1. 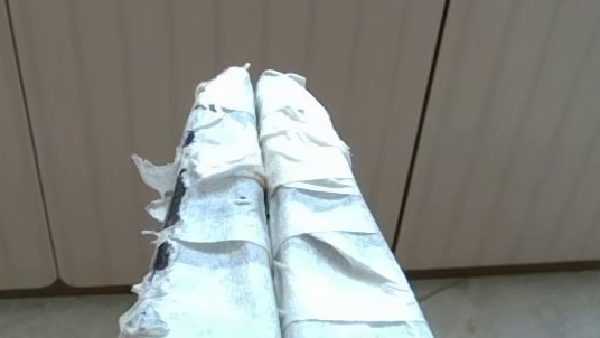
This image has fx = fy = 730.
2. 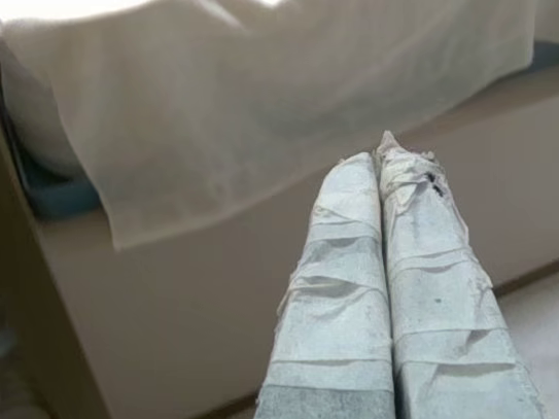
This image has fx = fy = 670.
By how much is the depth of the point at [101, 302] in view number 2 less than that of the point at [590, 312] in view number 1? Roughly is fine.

26 centimeters.

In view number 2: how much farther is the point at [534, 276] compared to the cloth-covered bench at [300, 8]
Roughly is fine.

43 centimeters.

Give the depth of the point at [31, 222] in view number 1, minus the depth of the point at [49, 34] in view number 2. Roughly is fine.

18 centimeters.

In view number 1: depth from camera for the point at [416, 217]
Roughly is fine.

93 centimeters.

